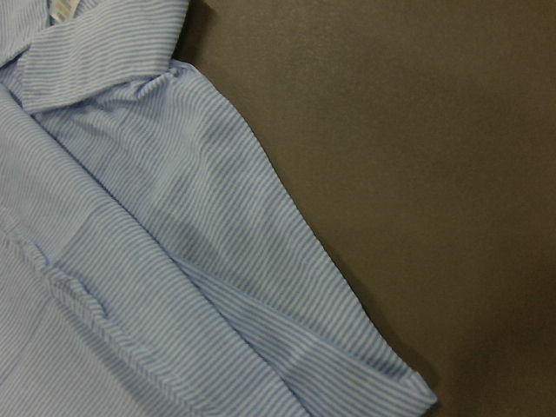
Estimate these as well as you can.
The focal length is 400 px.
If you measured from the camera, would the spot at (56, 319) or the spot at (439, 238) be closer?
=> The spot at (439, 238)
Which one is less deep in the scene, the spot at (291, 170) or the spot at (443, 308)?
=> The spot at (443, 308)
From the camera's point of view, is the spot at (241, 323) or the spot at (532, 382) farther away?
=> The spot at (241, 323)
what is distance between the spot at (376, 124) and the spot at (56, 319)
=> About 18.6 cm
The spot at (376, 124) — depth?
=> About 16.2 cm
